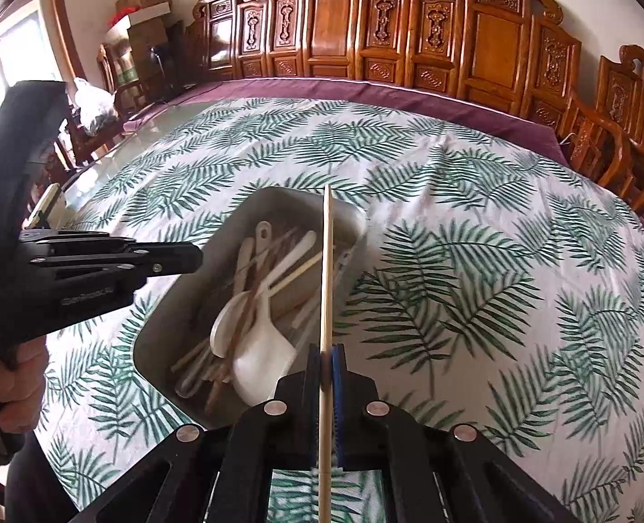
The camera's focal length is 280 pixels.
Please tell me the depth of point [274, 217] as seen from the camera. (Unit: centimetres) Somewhere near 28.7 cm.
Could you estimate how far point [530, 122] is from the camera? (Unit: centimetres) Point [530, 122] sits about 75.0 cm away.
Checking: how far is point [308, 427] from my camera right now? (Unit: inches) Its depth is about 2.8 in.
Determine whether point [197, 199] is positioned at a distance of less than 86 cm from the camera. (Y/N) Y.
